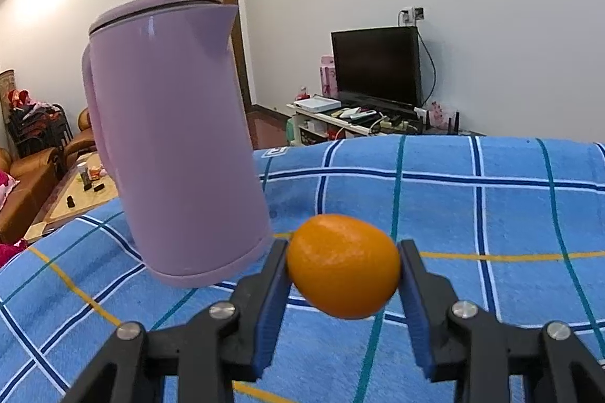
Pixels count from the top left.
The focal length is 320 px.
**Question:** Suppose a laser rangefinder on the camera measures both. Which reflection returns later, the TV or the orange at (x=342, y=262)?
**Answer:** the TV

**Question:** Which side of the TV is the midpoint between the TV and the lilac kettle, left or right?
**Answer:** left

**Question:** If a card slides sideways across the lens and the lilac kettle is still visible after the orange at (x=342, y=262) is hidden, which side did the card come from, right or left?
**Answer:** right

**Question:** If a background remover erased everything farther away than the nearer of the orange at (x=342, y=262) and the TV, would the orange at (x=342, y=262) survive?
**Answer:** yes

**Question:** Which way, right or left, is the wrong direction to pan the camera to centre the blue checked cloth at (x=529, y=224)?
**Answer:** left

